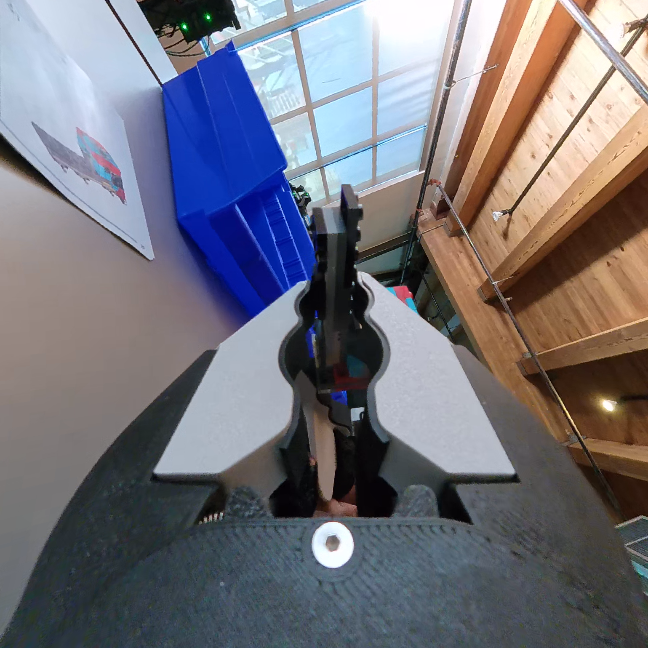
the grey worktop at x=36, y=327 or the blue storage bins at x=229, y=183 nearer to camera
The grey worktop.

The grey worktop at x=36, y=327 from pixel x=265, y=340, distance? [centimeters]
8 centimeters.

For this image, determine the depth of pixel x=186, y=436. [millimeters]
72 millimeters.

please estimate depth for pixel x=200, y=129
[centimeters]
34 centimeters.

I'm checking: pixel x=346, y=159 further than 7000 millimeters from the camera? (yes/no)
No.

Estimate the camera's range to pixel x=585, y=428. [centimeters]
422 centimeters.

